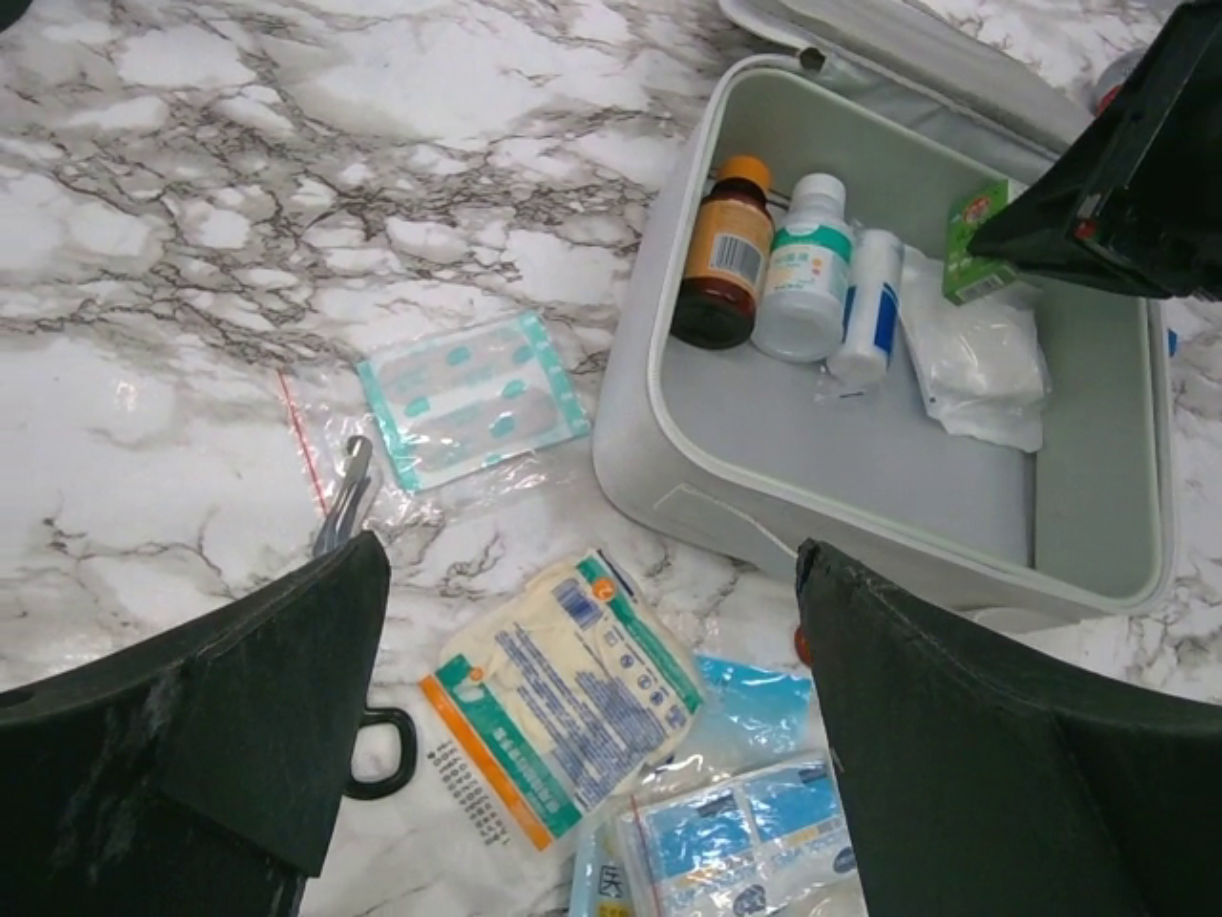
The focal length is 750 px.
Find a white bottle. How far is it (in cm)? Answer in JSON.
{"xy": [799, 319], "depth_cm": 36.2}
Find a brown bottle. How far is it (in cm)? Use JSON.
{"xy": [732, 237], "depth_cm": 35.4}
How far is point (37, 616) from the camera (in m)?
0.268
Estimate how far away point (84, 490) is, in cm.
28.6
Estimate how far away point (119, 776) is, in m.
0.069
